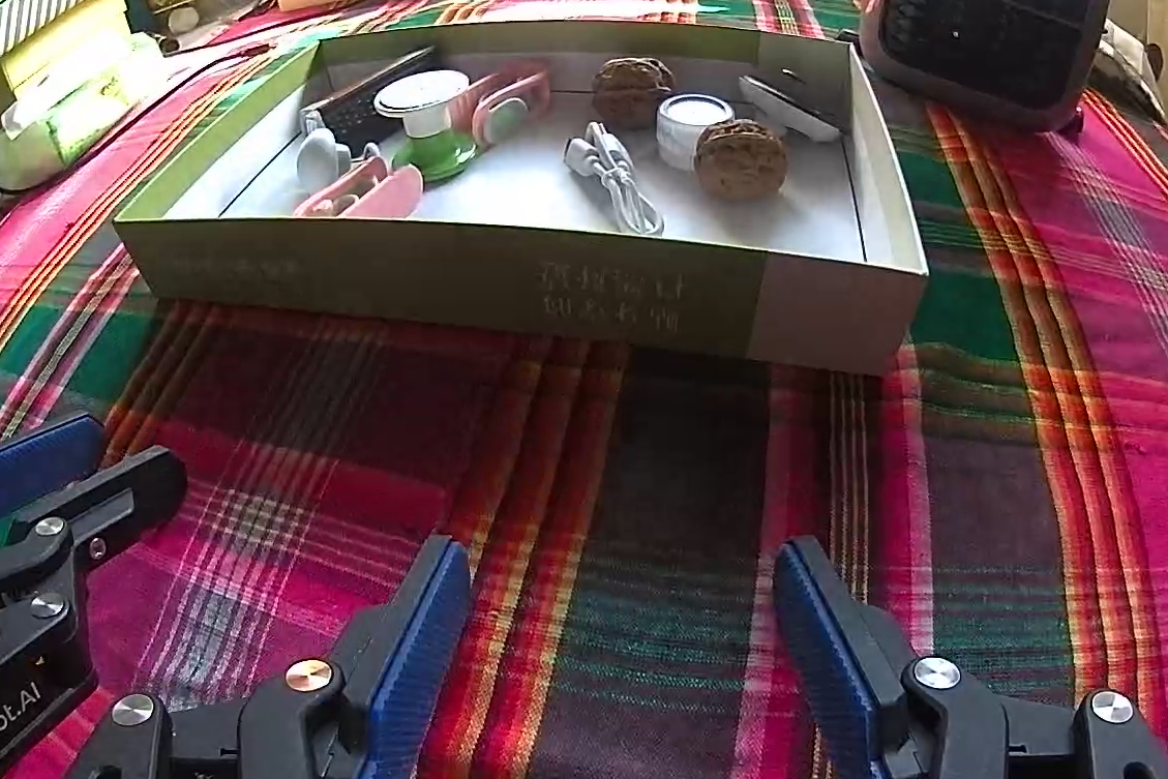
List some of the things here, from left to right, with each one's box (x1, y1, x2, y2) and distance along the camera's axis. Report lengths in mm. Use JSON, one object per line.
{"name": "green shallow box", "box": [115, 21, 927, 373], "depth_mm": 133}
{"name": "pink plastic object", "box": [295, 156, 423, 218], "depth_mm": 196}
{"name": "black rectangular object", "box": [304, 47, 440, 156], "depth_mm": 215}
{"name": "pink plastic object", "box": [449, 61, 550, 147], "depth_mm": 225}
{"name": "white cable", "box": [564, 122, 665, 236], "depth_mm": 198}
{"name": "brown walnut", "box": [593, 58, 673, 129], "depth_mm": 213}
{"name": "brown walnut", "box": [694, 119, 788, 202], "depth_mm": 184}

